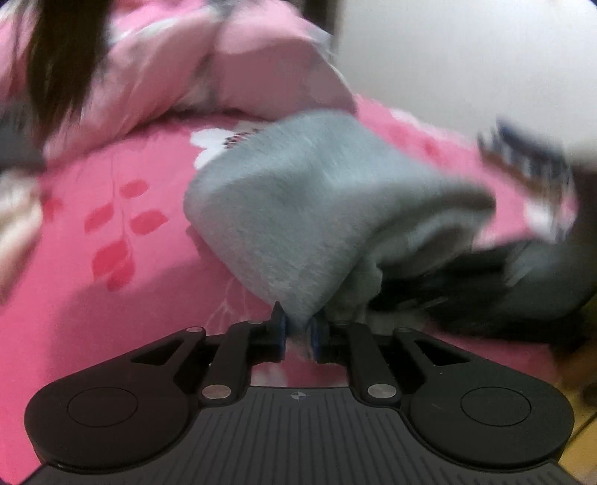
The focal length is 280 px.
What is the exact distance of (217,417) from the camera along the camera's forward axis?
52mm

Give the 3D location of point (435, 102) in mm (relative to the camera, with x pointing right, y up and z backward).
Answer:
(812, 843, -1373)

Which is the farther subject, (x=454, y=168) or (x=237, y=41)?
(x=454, y=168)

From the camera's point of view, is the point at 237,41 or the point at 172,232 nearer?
the point at 172,232

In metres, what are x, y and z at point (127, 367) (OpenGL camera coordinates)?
(-0.048, -0.035, -0.063)

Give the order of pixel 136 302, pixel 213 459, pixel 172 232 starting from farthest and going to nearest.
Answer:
1. pixel 172 232
2. pixel 136 302
3. pixel 213 459

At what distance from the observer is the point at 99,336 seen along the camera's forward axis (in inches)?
6.81

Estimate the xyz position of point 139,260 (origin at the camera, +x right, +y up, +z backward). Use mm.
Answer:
(-154, -16, -240)

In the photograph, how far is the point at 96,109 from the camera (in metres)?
0.380

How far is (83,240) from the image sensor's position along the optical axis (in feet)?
0.826

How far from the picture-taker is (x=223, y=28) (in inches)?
15.06

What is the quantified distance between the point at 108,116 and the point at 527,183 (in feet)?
2.887

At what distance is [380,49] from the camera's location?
151.3 cm

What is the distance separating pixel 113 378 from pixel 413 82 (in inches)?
74.61

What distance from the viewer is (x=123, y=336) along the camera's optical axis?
178 mm

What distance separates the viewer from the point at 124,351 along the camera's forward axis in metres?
0.168

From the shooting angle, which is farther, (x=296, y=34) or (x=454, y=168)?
(x=454, y=168)

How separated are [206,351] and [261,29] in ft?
1.635

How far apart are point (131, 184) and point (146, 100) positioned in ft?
0.706

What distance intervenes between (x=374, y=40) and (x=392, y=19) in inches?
8.93

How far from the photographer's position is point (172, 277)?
0.230 m

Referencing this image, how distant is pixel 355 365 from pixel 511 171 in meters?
0.651

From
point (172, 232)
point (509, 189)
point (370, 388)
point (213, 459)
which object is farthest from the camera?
point (509, 189)
